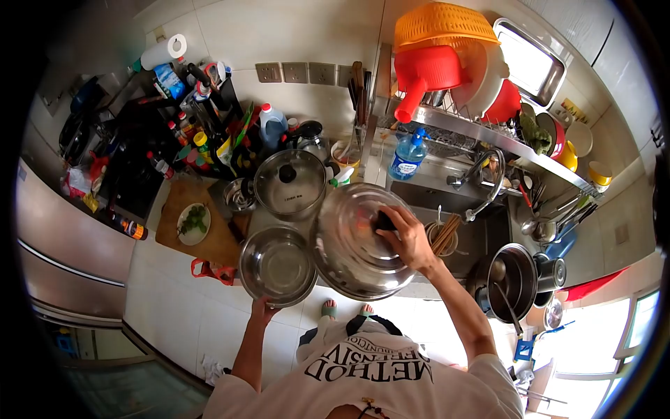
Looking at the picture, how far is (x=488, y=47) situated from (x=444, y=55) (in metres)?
0.10

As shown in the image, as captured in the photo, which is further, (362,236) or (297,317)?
(297,317)

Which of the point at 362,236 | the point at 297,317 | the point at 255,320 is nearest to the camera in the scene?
the point at 362,236

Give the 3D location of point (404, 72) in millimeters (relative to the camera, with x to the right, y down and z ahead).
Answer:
(122, -259, 357)

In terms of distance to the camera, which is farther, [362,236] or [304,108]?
[304,108]

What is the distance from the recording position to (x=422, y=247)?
36.6 cm

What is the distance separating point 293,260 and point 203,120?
60.7cm

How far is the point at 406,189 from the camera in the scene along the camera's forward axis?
1.07 metres

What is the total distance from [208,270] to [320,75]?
2.873 feet

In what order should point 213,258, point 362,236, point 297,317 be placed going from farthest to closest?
point 297,317 → point 213,258 → point 362,236

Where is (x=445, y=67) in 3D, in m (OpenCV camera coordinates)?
(0.194, -0.258, 0.315)

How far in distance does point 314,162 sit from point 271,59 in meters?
0.43

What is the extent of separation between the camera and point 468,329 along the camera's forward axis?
1.031 ft

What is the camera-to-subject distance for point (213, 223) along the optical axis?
2.377ft

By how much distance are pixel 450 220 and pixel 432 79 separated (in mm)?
640

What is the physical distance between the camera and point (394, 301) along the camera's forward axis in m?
1.40

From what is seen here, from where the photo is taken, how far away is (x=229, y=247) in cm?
70.6

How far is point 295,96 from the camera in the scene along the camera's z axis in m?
0.71

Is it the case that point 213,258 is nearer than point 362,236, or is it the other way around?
point 362,236

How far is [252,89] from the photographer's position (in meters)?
0.69

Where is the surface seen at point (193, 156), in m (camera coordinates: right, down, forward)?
(-0.708, -0.221, 0.810)

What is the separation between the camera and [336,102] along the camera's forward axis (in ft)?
2.37

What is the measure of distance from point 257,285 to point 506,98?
34.26 inches
